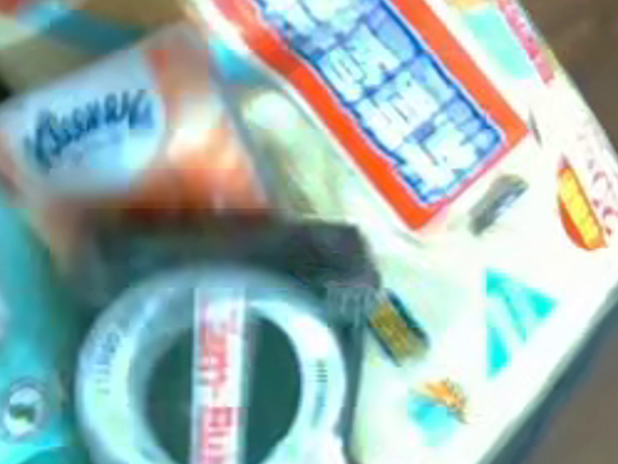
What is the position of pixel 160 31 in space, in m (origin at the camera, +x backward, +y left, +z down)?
(-0.178, 0.033, -0.044)

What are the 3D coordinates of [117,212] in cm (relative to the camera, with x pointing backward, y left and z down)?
(-17.8, 4.3, -0.4)

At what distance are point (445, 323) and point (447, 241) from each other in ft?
0.07

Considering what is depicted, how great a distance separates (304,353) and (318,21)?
0.264 feet

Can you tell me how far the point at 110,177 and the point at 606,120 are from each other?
0.17m

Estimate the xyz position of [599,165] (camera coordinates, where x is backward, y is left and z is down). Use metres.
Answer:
(-0.231, -0.082, -0.019)

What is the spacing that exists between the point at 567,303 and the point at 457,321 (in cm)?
3.4

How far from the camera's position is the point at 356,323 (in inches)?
7.70

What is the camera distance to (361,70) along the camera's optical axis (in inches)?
7.98

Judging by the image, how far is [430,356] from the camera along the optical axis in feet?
0.66

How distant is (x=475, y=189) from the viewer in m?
0.21

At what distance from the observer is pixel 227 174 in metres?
0.18

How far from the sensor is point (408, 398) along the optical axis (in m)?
0.20

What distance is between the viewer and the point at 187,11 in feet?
0.61

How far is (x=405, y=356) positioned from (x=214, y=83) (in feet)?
0.26

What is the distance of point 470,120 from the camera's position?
0.21 meters

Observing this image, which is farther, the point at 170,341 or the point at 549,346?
the point at 549,346

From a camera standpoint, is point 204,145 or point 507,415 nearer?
point 204,145

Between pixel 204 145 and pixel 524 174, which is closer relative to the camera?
pixel 204 145

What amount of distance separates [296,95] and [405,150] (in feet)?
0.10

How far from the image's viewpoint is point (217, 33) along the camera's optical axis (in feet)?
0.62
